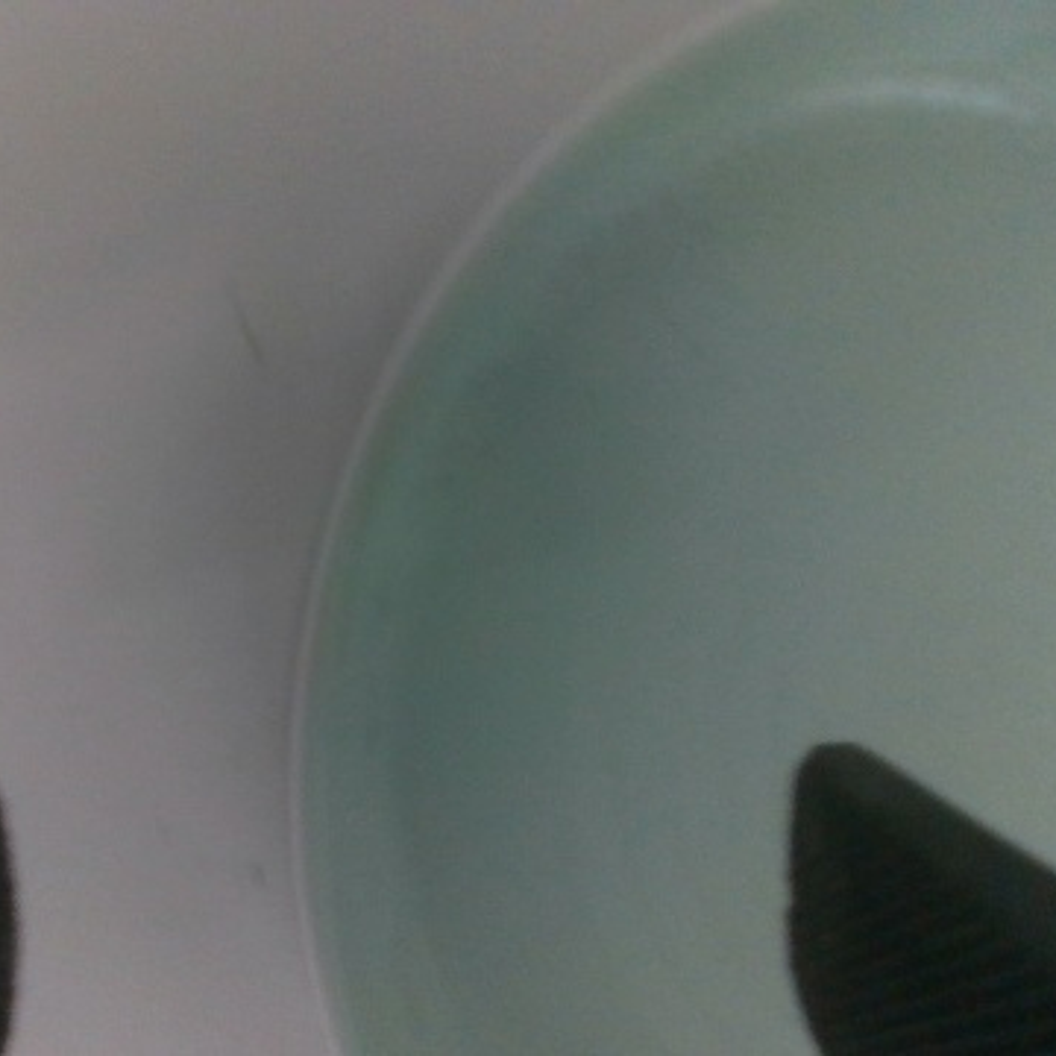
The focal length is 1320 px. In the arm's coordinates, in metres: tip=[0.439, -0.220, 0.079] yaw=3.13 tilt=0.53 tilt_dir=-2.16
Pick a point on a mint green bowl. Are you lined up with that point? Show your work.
Mint green bowl: pixel (831, 464)
Where the gripper would land: (306, 795)
Offset right in the image ≈ 0.072 m
Offset up in the image ≈ 0.039 m
Image right, in the arm's axes = (cos(yaw), sin(yaw)) = (cos(3.13), sin(3.13)) = (-1.000, 0.012)
Image up, in the arm's axes = (-sin(yaw), cos(yaw)) = (-0.012, -1.000)
Move = offset right × image right + offset up × image up = 0.072 × (-1.000, 0.012) + 0.039 × (-0.012, -1.000) = (-0.072, -0.038) m
Target = tip + move = (0.439, -0.220) + (-0.072, -0.038) = (0.367, -0.258) m
Distance to move = √((-0.072)² + (-0.038)²) = 0.081 m
Lined up (within 0.02 m)? 0.081 ≥ 0.02, so no
